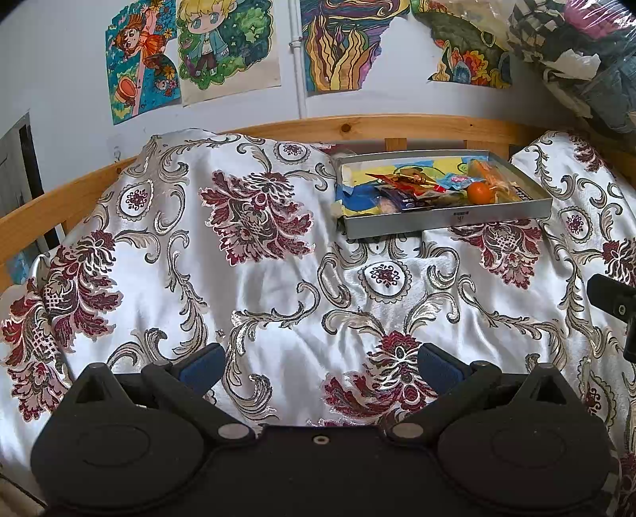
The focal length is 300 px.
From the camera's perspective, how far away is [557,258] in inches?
12.59

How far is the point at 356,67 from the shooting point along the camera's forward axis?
0.559 meters

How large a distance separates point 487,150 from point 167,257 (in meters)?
0.676

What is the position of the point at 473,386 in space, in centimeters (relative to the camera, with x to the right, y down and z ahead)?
(4.5, 3.3, 7.5)

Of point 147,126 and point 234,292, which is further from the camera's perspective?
point 147,126

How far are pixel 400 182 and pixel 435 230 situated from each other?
0.095m

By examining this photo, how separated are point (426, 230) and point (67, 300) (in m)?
0.458

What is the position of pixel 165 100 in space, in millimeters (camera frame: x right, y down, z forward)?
(-404, -449, 599)

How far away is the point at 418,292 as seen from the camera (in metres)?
0.327

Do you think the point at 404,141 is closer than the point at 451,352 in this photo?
No

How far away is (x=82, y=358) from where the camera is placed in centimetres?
19.0

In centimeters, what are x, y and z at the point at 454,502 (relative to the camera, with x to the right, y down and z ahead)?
(2.3, 4.0, 3.6)

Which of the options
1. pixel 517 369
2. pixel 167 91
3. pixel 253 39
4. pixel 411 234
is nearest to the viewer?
pixel 517 369

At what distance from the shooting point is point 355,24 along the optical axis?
50.1cm

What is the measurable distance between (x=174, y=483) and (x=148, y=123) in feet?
2.816

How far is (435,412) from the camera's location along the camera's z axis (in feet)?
0.211

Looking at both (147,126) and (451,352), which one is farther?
(147,126)

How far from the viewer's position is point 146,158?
403mm

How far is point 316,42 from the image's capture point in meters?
0.530

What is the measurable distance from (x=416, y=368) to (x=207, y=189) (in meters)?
0.330

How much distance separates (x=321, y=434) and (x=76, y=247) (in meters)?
0.370

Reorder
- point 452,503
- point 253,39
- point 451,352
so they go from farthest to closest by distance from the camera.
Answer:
point 253,39 > point 451,352 > point 452,503

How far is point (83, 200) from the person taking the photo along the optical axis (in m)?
0.377
